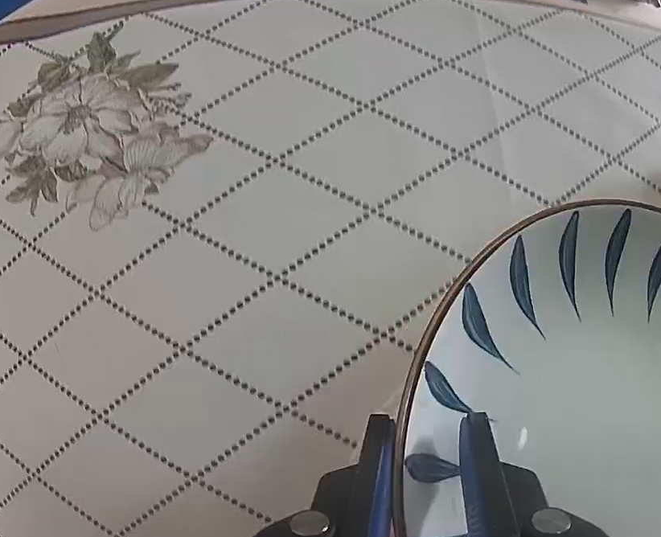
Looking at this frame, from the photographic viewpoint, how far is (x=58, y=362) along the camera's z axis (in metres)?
0.25

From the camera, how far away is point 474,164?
27.5cm

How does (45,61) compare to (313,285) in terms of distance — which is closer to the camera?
(313,285)

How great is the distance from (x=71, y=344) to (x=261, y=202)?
136mm

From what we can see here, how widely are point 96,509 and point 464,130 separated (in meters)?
0.31

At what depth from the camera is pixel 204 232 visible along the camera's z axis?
26.6cm

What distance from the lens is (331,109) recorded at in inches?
11.18

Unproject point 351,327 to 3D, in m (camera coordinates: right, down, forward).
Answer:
(0.011, 0.030, 0.253)

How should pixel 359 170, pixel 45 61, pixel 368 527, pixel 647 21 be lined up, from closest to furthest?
1. pixel 368 527
2. pixel 359 170
3. pixel 45 61
4. pixel 647 21

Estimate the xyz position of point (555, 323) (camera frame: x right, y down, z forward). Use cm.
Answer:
(7.3, 1.8, 14.9)

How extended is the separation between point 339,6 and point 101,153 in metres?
0.18

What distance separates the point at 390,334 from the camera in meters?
0.25

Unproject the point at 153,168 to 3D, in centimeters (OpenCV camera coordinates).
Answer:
(-10.6, -5.9, 27.7)

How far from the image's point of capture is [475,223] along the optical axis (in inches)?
10.48

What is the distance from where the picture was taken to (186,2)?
1.011 feet

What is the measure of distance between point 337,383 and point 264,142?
141 millimetres

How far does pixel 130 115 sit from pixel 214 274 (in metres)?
0.12

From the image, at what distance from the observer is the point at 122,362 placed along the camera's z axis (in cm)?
25.0

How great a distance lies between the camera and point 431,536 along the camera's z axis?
114 mm

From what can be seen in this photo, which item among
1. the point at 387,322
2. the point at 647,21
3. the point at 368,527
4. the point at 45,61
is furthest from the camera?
the point at 647,21

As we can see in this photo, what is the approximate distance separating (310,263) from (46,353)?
0.17m

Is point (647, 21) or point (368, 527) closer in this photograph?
point (368, 527)

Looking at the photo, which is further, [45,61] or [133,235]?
[45,61]
